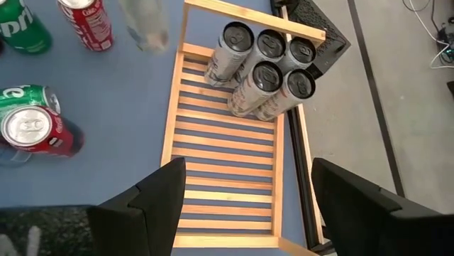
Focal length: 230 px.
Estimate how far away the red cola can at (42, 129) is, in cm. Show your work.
Actual size ≈ 6.2 cm
Edge pixels: (40, 152), (45, 106)
Size in the image = √((45 - 40)² + (152 - 106)²) = 46 px
Distance = focal length × actual size / size in the image = 230 × 6.2 / 46 = 31.0 cm
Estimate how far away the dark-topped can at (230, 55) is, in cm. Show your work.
Actual size ≈ 4.9 cm
Edge pixels: (216, 48), (242, 61)
Size in the image = √((242 - 216)² + (61 - 48)²) = 29 px
Distance = focal length × actual size / size in the image = 230 × 4.9 / 29 = 38.9 cm
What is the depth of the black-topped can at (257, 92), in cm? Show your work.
Actual size ≈ 5.0 cm
Edge pixels: (244, 79), (265, 100)
Size in the image = √((265 - 244)² + (100 - 79)²) = 30 px
Distance = focal length × actual size / size in the image = 230 × 5.0 / 30 = 38.3 cm
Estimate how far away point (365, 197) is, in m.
0.070
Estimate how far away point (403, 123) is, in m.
1.767
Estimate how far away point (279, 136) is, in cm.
51.4
